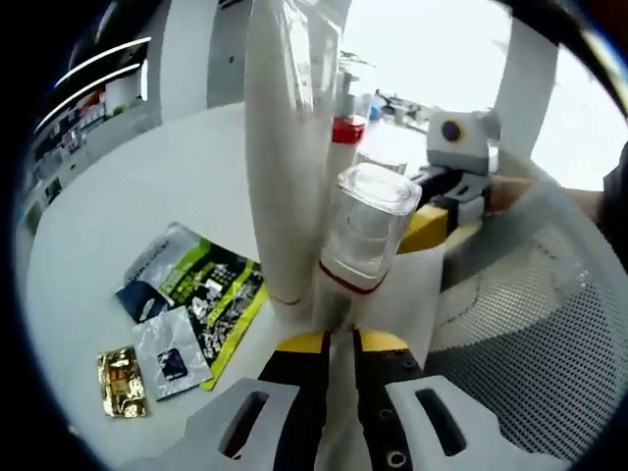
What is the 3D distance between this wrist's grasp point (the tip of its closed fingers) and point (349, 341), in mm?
34

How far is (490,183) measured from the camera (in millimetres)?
150

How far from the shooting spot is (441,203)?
144 millimetres

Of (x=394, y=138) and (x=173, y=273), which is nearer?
(x=173, y=273)

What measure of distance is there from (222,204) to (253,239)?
3.24 inches

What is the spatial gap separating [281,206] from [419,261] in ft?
0.600

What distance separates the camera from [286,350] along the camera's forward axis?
86 millimetres

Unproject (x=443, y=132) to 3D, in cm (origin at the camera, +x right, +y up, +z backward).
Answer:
(11.0, 11.0, -16.9)

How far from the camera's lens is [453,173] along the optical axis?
0.589 feet

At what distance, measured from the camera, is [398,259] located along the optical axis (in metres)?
0.212

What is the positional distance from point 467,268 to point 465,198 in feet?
0.316

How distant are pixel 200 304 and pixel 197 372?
5.6 centimetres

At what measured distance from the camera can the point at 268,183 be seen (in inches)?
2.58

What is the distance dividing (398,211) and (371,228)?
11mm

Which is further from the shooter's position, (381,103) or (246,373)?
(381,103)

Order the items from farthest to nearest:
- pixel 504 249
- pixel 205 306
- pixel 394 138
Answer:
1. pixel 394 138
2. pixel 504 249
3. pixel 205 306

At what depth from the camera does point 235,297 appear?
0.496 feet

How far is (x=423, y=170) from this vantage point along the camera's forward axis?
203 mm

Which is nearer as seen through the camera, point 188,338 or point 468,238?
point 188,338

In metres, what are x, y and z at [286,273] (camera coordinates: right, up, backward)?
(-0.024, -0.016, -0.103)

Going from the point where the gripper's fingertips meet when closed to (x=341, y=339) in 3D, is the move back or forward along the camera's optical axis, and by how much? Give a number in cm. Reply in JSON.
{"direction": "forward", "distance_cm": 1.9}

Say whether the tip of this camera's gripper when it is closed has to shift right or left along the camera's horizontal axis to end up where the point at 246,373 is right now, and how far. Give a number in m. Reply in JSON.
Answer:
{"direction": "left", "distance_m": 0.058}

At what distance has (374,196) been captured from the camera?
0.220ft

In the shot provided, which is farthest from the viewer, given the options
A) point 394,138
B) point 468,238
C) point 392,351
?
point 394,138

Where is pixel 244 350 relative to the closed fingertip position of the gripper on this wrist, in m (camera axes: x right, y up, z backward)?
(-0.062, -0.028, -0.001)

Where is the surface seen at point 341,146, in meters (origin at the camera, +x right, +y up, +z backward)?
(0.004, 0.050, -0.101)

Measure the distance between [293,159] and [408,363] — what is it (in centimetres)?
8.8
